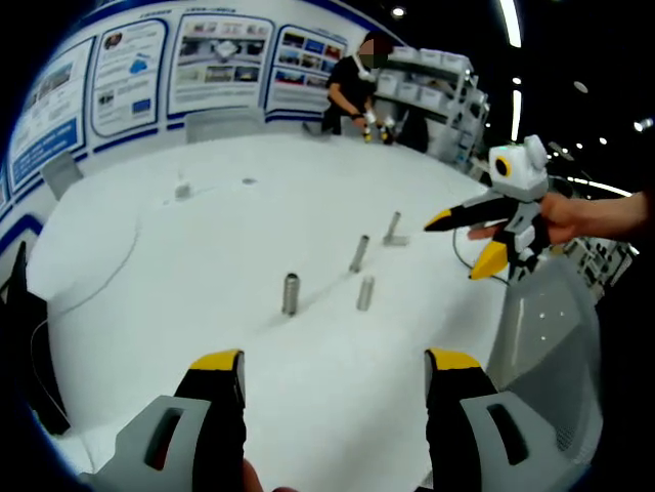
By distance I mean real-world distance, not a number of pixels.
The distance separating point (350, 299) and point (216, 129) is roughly 1.011 metres.
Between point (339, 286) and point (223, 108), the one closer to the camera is point (339, 286).
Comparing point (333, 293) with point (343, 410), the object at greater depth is point (333, 293).
